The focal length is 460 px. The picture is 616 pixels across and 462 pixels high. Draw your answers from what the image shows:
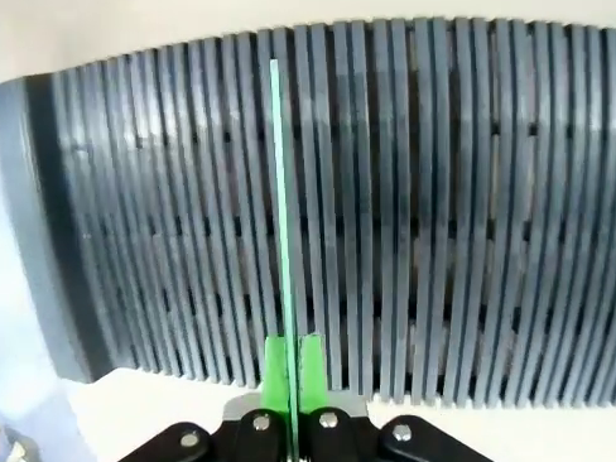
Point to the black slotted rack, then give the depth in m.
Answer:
[463,210], 0.181 m

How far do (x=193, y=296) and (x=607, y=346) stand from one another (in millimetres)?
209

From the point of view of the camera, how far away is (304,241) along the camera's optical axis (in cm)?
20.7

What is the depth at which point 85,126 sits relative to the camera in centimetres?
21.0

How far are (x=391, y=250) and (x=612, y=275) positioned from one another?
0.103 metres

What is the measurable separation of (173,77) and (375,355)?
162 millimetres

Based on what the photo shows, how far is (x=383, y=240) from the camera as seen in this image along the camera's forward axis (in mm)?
195

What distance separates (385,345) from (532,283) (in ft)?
0.244

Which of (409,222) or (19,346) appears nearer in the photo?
(409,222)

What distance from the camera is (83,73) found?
20.0 centimetres

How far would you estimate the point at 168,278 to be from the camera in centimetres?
22.9

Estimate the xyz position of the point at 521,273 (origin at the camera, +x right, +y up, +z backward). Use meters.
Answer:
(0.094, -0.018, -0.186)

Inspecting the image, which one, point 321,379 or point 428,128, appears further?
point 428,128

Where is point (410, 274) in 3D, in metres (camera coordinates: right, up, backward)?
(0.046, -0.019, -0.200)

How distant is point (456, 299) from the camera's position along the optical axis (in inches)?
7.69

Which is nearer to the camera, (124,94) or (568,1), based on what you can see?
(568,1)

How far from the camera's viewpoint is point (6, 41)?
23.1 centimetres

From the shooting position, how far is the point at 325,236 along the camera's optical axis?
0.201 metres
